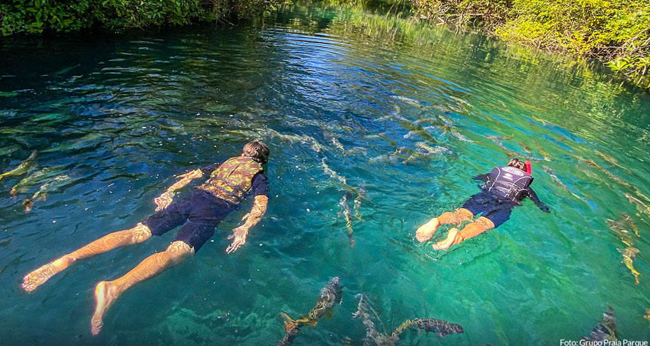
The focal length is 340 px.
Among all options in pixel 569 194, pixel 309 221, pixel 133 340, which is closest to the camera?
pixel 133 340

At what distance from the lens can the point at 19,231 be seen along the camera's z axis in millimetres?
4625

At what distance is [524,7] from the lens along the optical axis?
36.3 m

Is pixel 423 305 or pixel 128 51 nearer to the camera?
pixel 423 305

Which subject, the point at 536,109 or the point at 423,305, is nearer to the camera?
the point at 423,305

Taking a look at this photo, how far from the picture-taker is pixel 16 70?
975 cm

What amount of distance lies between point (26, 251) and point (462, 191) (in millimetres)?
7619

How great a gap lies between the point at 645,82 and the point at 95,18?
33998 millimetres

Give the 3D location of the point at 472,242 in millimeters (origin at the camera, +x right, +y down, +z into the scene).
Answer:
(2572, 1213, 6032)

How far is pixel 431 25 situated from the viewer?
38.3m

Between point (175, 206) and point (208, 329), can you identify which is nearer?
point (208, 329)

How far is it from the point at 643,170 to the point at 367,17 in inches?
1214

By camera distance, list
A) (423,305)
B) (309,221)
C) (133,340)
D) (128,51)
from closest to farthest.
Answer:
(133,340) → (423,305) → (309,221) → (128,51)

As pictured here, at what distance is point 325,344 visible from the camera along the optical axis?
3952mm

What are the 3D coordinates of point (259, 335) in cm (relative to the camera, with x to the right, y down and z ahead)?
(-77, 188, 395)

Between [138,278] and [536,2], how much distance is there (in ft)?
134

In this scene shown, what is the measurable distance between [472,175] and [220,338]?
6769mm

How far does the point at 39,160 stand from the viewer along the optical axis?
613 centimetres

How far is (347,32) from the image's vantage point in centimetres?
2567

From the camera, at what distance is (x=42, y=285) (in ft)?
13.0

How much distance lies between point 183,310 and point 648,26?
2664 cm

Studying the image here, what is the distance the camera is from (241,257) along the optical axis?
4928mm

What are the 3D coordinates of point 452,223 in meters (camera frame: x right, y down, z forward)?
(2.32, 0.92, 6.24)
